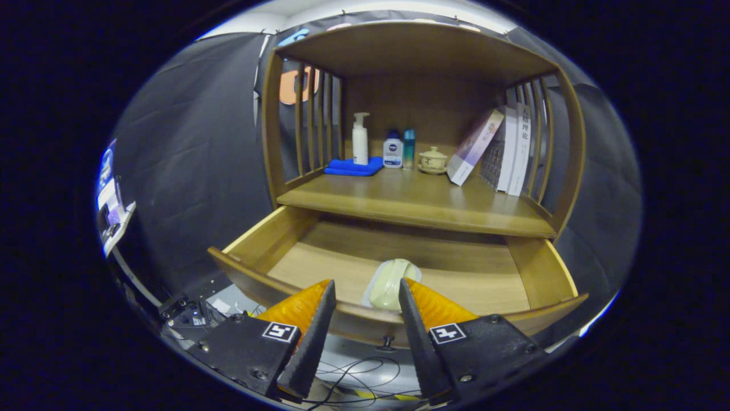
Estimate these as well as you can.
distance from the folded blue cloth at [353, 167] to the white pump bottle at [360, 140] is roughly 10.3 centimeters
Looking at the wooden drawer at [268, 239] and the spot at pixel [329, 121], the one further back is the spot at pixel [329, 121].
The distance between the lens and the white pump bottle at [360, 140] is 49.3 centimeters.
